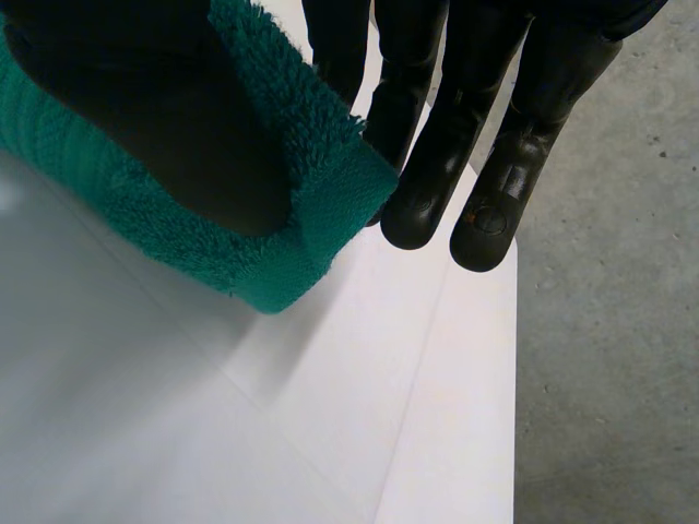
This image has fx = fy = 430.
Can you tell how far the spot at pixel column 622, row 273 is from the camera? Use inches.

Around 25.3 inches.

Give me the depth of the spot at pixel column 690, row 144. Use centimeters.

Roughly 53.8 centimeters.

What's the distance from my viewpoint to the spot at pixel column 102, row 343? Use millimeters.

I'd estimate 145 millimeters.

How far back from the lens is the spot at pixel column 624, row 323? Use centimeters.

67.8 centimeters, roughly.

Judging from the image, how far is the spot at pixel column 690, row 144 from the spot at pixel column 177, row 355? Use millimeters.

~650 millimeters

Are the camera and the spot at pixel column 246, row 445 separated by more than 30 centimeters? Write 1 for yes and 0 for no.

0

